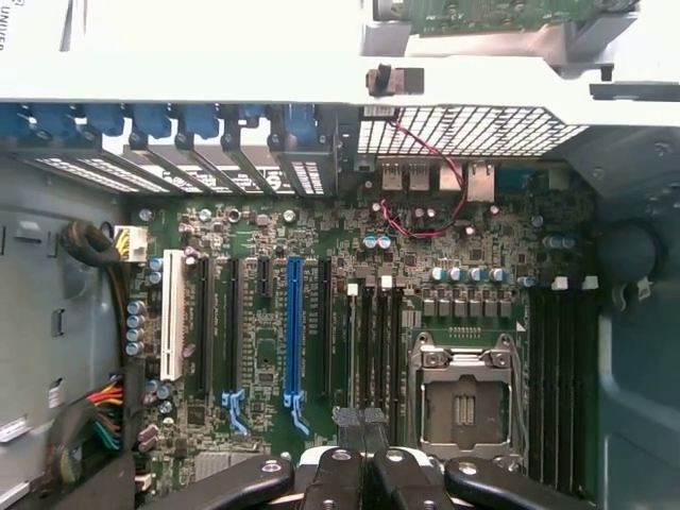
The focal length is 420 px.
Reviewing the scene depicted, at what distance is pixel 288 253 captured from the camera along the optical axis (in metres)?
0.289

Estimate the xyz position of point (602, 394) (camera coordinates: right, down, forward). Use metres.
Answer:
(0.178, 0.091, 0.280)

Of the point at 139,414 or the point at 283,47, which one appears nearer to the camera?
the point at 139,414

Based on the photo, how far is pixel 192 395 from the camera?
11.25 inches

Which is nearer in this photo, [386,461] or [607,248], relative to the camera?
[386,461]

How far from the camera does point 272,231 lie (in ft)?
0.949

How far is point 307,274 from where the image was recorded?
288 millimetres

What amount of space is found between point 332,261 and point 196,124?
14.0 centimetres

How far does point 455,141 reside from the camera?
0.226 meters

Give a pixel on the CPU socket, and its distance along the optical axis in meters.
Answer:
(462, 398), 0.282 meters

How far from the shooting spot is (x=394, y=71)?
140mm

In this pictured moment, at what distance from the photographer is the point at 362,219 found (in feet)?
0.948

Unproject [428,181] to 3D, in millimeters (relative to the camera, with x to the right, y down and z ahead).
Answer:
(58, -51, 273)

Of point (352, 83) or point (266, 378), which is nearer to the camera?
point (352, 83)

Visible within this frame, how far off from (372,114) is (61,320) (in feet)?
0.667

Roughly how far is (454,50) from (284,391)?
0.905ft

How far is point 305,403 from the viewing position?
0.285 m

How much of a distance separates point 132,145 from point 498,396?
0.866 ft
